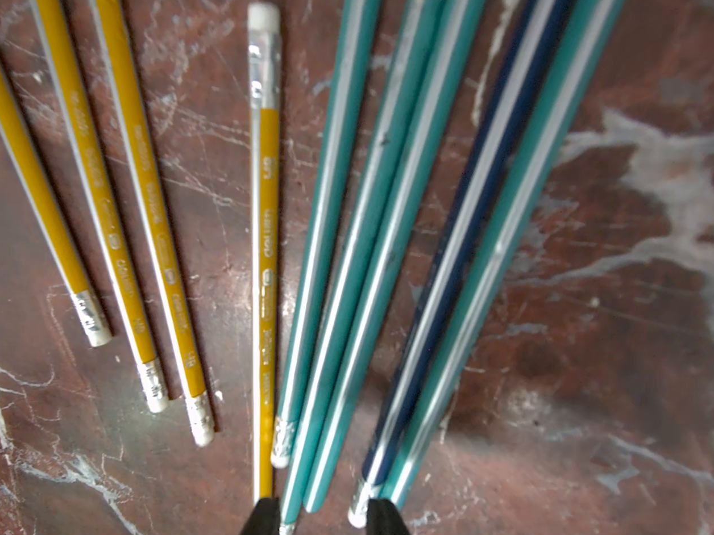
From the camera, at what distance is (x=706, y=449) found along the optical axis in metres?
0.093

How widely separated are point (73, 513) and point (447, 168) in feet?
0.773

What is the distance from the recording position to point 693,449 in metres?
0.094

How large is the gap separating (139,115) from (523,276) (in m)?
0.106

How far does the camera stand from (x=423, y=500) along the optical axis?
0.387 ft

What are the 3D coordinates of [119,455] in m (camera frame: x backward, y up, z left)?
(-0.154, -0.077, 0.104)

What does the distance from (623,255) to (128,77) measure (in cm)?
12.5

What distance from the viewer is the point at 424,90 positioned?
0.083m

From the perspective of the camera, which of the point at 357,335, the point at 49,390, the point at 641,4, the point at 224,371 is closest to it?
the point at 641,4

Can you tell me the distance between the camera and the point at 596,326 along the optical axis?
92 mm

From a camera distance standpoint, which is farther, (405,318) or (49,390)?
(49,390)

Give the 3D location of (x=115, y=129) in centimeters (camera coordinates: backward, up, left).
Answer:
(-10.9, 3.8, 7.1)

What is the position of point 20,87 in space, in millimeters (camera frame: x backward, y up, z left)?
(-114, 52, 105)

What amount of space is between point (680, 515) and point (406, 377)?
0.241 ft

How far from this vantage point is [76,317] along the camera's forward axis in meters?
0.136

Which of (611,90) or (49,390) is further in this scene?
(49,390)

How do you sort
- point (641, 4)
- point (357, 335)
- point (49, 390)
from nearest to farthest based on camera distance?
point (641, 4) → point (357, 335) → point (49, 390)

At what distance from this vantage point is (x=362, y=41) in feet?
0.275

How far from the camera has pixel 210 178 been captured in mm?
106

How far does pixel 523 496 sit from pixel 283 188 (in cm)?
10.3

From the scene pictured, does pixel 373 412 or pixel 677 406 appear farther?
pixel 373 412

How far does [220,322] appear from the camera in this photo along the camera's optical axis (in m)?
0.119

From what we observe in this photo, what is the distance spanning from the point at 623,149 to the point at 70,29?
139 millimetres
